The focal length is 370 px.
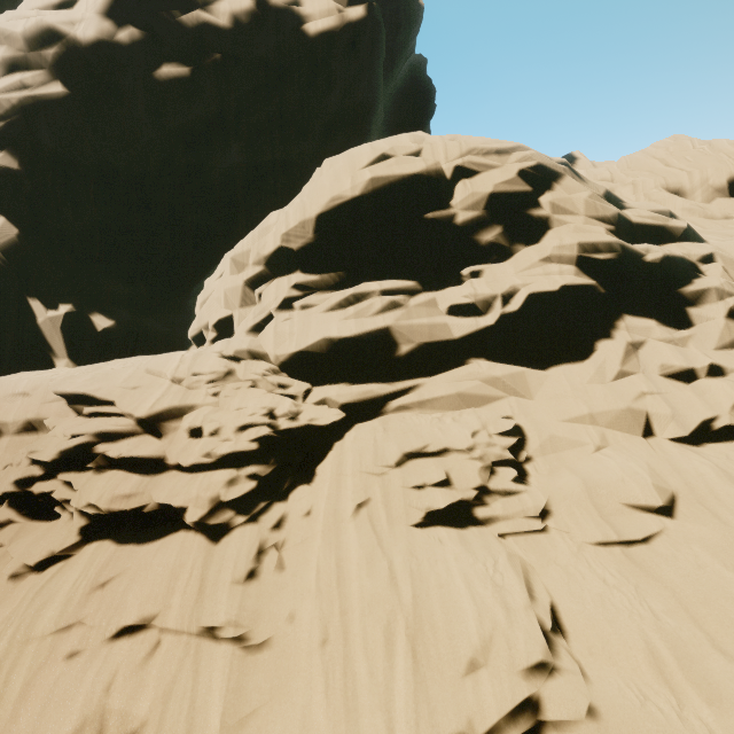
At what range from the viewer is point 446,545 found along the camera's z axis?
8.66 metres

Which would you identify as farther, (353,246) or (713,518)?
(353,246)

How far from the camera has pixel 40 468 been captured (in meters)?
9.82

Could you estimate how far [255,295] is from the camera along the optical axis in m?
15.7

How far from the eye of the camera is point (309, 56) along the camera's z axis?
25766 mm

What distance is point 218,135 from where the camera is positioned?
24.8m

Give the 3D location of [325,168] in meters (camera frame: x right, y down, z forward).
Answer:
(-2.05, -9.75, 17.98)

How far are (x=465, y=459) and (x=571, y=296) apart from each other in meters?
7.70

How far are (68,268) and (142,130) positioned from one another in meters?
10.3

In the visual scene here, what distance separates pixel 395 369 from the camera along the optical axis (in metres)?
13.4

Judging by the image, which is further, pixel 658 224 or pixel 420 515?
pixel 658 224

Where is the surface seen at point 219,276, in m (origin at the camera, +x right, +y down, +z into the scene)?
(-7.12, -4.35, 17.72)

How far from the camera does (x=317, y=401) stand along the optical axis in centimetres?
1275

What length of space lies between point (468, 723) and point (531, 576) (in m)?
3.31

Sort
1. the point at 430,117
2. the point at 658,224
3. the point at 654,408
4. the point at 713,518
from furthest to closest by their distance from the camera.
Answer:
1. the point at 430,117
2. the point at 658,224
3. the point at 654,408
4. the point at 713,518

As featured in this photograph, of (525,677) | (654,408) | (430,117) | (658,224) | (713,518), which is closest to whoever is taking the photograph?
(525,677)

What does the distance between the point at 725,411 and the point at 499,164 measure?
11.9 metres

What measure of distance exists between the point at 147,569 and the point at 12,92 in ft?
92.4

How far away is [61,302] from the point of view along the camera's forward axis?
19875 millimetres

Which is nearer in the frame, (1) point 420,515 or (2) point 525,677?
(2) point 525,677

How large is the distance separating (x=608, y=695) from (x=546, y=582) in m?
2.13

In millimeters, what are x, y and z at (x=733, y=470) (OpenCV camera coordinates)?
(10164, 2879, 10180)

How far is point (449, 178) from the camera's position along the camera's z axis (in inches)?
605
